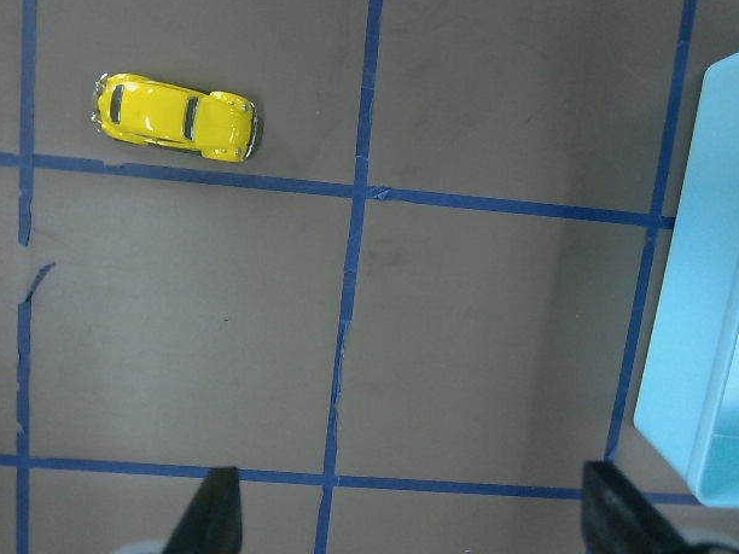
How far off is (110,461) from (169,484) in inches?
2.01

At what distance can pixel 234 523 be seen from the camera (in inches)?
5.49

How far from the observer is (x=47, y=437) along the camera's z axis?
0.450m

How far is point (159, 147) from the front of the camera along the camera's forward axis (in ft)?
1.366

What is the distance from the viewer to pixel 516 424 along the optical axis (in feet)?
1.555

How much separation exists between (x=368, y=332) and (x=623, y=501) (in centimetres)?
33.3

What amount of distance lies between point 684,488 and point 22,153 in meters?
0.611

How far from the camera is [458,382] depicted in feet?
1.522

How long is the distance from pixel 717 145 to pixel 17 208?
51.9cm

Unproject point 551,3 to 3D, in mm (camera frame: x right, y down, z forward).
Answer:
(136, -205, 414)

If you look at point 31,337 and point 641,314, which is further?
point 641,314

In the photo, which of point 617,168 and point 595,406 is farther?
point 595,406

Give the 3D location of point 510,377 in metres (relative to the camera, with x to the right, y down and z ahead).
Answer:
(0.117, 0.084, 0.466)

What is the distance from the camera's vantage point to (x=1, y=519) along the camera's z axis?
46.0 cm

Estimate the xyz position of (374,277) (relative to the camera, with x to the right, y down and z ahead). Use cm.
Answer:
(0.4, 0.0, 44.3)

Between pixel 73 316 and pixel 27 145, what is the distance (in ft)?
0.434

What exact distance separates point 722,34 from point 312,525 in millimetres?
516

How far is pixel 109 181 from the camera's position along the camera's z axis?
1.374ft

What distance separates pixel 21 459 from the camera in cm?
45.2

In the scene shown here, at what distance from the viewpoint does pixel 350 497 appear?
1.563 feet

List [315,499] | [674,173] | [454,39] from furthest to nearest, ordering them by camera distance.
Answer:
[315,499]
[674,173]
[454,39]

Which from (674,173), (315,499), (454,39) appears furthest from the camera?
(315,499)

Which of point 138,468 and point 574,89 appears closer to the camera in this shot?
point 574,89
